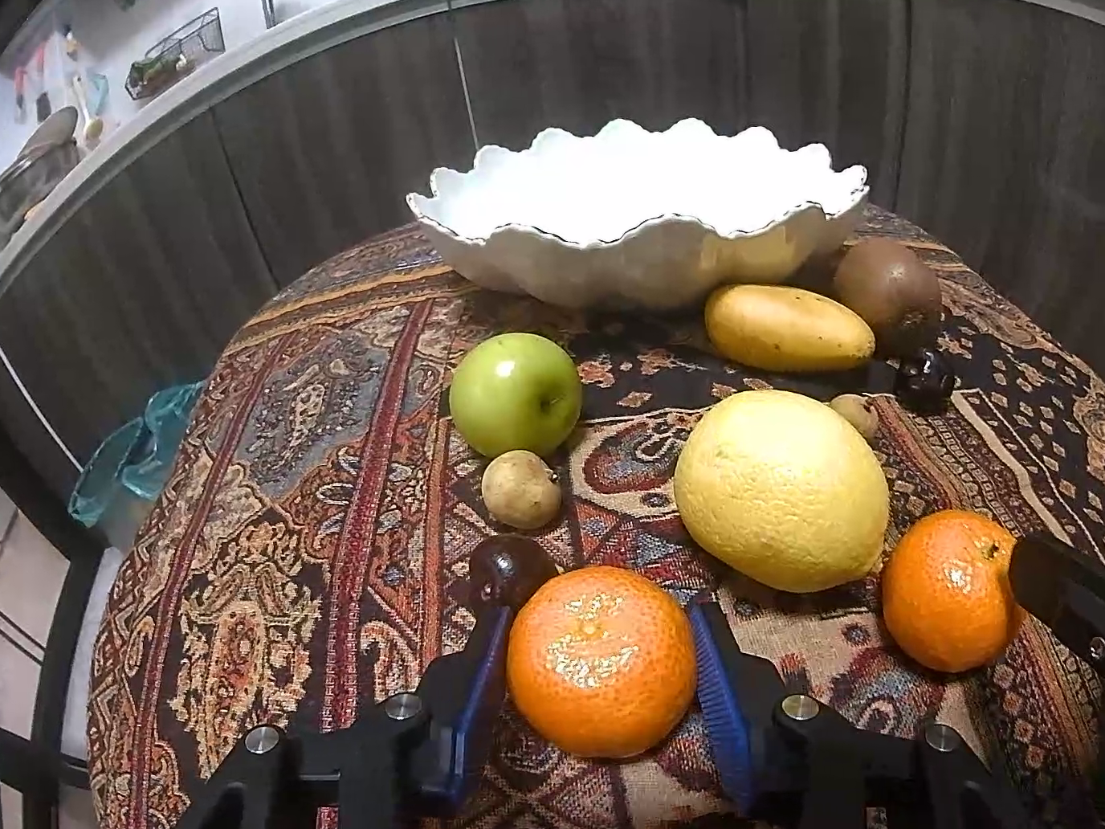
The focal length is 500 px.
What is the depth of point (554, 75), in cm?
55.3
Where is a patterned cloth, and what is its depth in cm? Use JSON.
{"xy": [291, 579], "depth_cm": 15.7}
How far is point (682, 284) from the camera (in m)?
0.201
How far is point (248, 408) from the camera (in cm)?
23.4
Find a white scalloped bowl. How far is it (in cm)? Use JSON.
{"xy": [536, 234], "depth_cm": 17.8}
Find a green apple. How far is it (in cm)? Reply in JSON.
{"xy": [515, 390], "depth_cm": 16.1}
